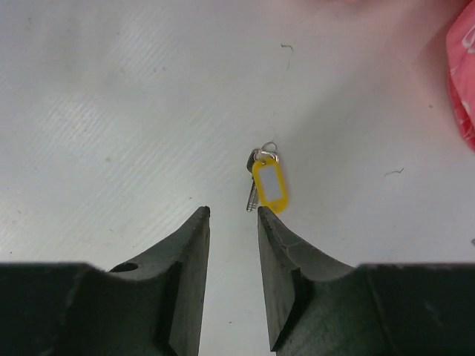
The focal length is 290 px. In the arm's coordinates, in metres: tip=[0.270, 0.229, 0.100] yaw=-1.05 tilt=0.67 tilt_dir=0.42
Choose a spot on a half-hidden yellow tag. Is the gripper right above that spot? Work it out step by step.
Half-hidden yellow tag: at (268, 176)
Where the gripper would land: (226, 176)
Gap right in the image ≈ 0.034 m
Gap up in the image ≈ 0.000 m
Image right, in the arm's axes = (cos(yaw), sin(yaw)) = (cos(-1.05), sin(-1.05)) = (0.498, -0.867)
Image up, in the arm's axes = (-sin(yaw), cos(yaw)) = (0.867, 0.498)
Move = gap right × image right + gap up × image up = 0.034 × (0.498, -0.867) + 0.000 × (0.867, 0.498) = (0.017, -0.029) m
Goal = tip + move = (0.270, 0.229) + (0.017, -0.029) = (0.287, 0.200) m
Distance to move = √(0.017² + (-0.029)²) = 0.034 m
Lined up (within 0.02 m)? 0.034 ≥ 0.02, so no
